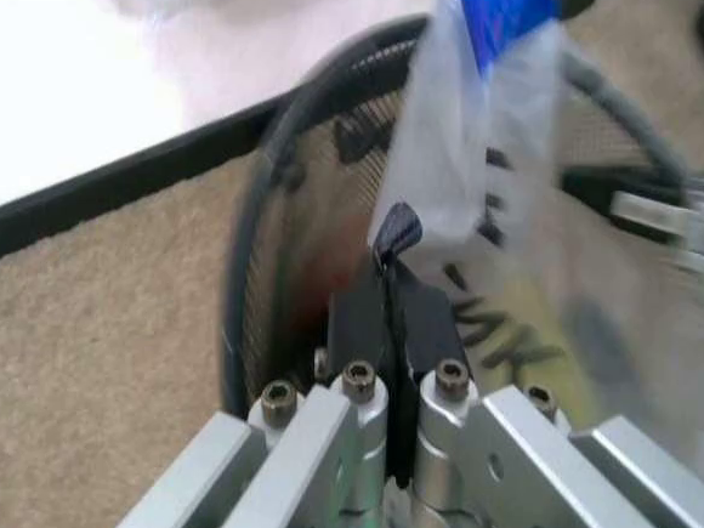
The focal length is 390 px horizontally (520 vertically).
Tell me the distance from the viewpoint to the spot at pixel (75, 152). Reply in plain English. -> Roughly 40 centimeters from the viewpoint.
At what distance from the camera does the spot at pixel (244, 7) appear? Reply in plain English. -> I'd say 33 centimeters.
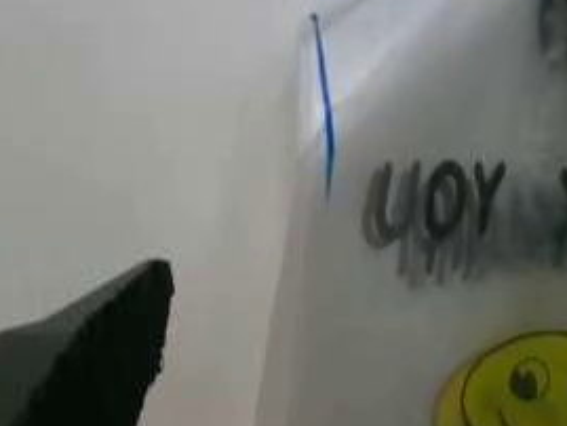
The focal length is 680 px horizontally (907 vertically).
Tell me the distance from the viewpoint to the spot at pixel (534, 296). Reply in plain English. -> Roughly 37 centimeters from the viewpoint.
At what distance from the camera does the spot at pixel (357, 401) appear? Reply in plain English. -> I'd say 35 centimeters.
